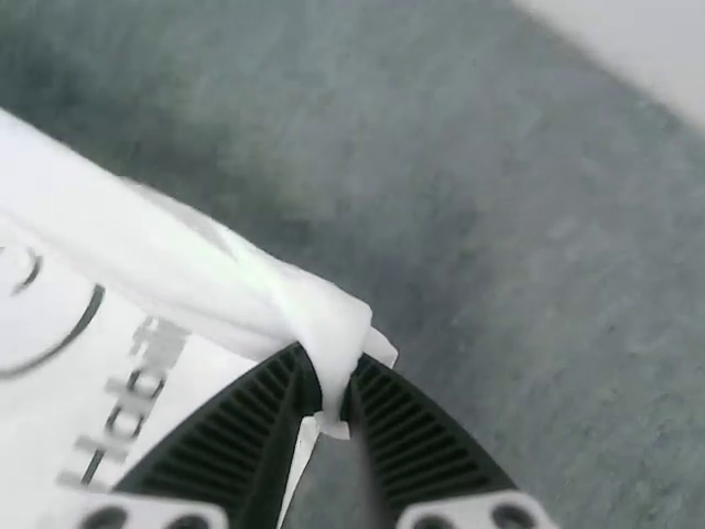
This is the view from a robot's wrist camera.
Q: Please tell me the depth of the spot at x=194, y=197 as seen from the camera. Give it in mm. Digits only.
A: 211
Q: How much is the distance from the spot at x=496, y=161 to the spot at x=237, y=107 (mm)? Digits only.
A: 140
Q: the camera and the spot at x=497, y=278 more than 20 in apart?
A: no
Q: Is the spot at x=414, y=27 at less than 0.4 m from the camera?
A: yes
